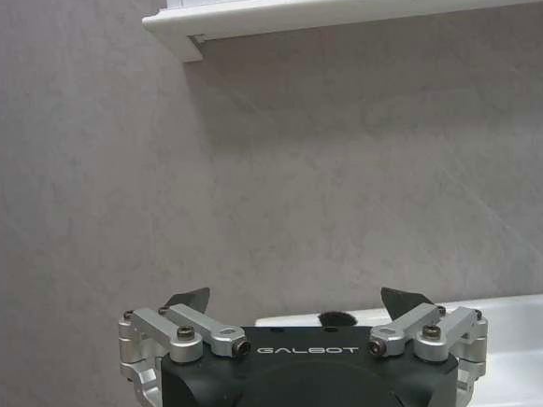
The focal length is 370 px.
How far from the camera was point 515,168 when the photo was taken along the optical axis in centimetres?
49.5

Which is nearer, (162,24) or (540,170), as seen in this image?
(162,24)

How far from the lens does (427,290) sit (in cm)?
52.1

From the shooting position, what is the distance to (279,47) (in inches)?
19.72

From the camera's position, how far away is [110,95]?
52.5 centimetres

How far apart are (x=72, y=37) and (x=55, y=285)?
1.195ft

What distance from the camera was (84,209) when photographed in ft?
1.785

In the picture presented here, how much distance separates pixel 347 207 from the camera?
1.693 feet

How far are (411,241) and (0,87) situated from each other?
632 millimetres

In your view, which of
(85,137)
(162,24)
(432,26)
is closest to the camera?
(162,24)

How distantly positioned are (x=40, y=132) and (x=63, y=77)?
85mm

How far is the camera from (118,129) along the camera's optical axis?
1.735 feet

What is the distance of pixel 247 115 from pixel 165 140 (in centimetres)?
12.1

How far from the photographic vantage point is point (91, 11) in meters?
0.516

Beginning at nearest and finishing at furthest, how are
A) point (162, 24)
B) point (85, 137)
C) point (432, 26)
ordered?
point (162, 24) → point (432, 26) → point (85, 137)

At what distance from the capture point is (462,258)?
0.513 metres

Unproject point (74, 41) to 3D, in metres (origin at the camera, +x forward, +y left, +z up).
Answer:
(0.522, 0.278, 0.229)

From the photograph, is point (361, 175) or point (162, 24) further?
point (361, 175)

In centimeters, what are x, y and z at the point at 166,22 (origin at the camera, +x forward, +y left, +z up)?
(38.5, 10.9, 18.8)

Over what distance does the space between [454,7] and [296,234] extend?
0.343 m

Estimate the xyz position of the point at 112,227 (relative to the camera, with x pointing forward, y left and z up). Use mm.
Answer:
(544, 234, -35)

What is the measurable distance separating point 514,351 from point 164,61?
623mm

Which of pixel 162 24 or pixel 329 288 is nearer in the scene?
pixel 162 24
